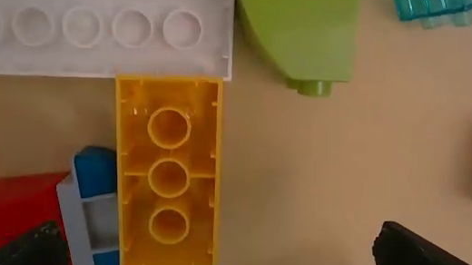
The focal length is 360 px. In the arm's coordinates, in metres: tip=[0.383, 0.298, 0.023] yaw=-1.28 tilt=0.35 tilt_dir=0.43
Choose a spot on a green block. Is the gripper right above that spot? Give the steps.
Green block: pixel (308, 24)
Going straight down, the gripper lands at: (221, 212)
Gap right in the picture ~ 0.024 m
Gap up in the picture ~ 0.058 m
Picture right, in the arm's axes = (cos(yaw), sin(yaw)) = (cos(-1.28), sin(-1.28)) = (0.287, -0.958)
Picture up, in the arm's axes = (-sin(yaw), cos(yaw)) = (0.958, 0.287)
Move = gap right * picture right + gap up * picture up = 0.024 * (0.287, -0.958) + 0.058 * (0.958, 0.287) = (0.062, -0.006) m
Goal = tip + move = (0.383, 0.298) + (0.062, -0.006) = (0.445, 0.292) m
Length of the move = sqrt(0.062**2 + (-0.006)**2) = 0.062 m
Lined up (within 0.02 m)? 0.062 >= 0.02, so no
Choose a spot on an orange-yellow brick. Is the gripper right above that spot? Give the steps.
Orange-yellow brick: pixel (170, 176)
Going straight down, the gripper lands at: (221, 212)
Gap right in the picture ~ -0.017 m
Gap up in the picture ~ 0.010 m
Picture right, in the arm's axes = (cos(yaw), sin(yaw)) = (cos(-1.28), sin(-1.28)) = (0.287, -0.958)
Picture up, in the arm's axes = (-sin(yaw), cos(yaw)) = (0.958, 0.287)
Move = gap right * picture right + gap up * picture up = -0.017 * (0.287, -0.958) + 0.010 * (0.958, 0.287) = (0.005, 0.019) m
Goal = tip + move = (0.383, 0.298) + (0.005, 0.019) = (0.388, 0.317) m
Length of the move = sqrt(0.005**2 + 0.019**2) = 0.01965 m
Lined up (within 0.02 m)? 0.01965 < 0.02, so yes
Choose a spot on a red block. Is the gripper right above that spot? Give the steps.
Red block: pixel (4, 221)
Going straight down, the gripper lands at: (221, 212)
Gap right in the picture ~ -0.069 m
Gap up in the picture ~ -0.002 m
Picture right, in the arm's axes = (cos(yaw), sin(yaw)) = (cos(-1.28), sin(-1.28)) = (0.287, -0.958)
Picture up, in the arm's axes = (-sin(yaw), cos(yaw)) = (0.958, 0.287)
Move = gap right * picture right + gap up * picture up = -0.069 * (0.287, -0.958) + (-0.002) * (0.958, 0.287) = (-0.022, 0.066) m
Goal = tip + move = (0.383, 0.298) + (-0.022, 0.066) = (0.361, 0.364) m
Length of the move = sqrt((-0.022)**2 + 0.066**2) = 0.070 m
Lined up (within 0.02 m)? 0.070 >= 0.02, so no
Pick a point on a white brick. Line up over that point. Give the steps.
White brick: pixel (83, 25)
Going straight down, the gripper lands at: (221, 212)
Gap right in the picture ~ -0.046 m
Gap up in the picture ~ 0.061 m
Picture right, in the arm's axes = (cos(yaw), sin(yaw)) = (cos(-1.28), sin(-1.28)) = (0.287, -0.958)
Picture up, in the arm's axes = (-sin(yaw), cos(yaw)) = (0.958, 0.287)
Move = gap right * picture right + gap up * picture up = -0.046 * (0.287, -0.958) + 0.061 * (0.958, 0.287) = (0.045, 0.062) m
Goal = tip + move = (0.383, 0.298) + (0.045, 0.062) = (0.428, 0.360) m
Length of the move = sqrt(0.045**2 + 0.062**2) = 0.077 m
Lined up before the move (within 0.02 m)? 0.077 >= 0.02, so no
